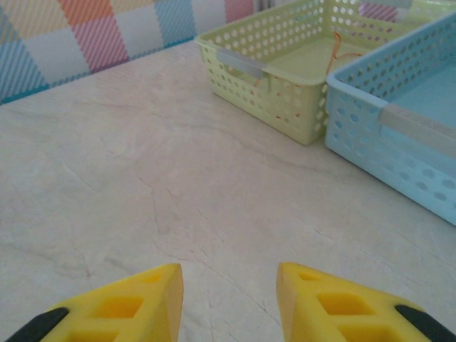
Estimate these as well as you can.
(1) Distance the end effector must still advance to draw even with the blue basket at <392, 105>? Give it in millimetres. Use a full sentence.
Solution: For the fingertips to be even with the blue basket at <392, 105>, the arm must advance 146 millimetres.
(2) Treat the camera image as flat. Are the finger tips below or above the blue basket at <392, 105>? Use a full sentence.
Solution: In the camera image, the finger tips are below the blue basket at <392, 105>.
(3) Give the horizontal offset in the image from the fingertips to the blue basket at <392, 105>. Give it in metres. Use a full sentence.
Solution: The arm's lateral step to align the jaws with the blue basket at <392, 105> is 0.126 metres right.
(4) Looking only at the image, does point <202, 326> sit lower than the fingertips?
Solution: Yes.
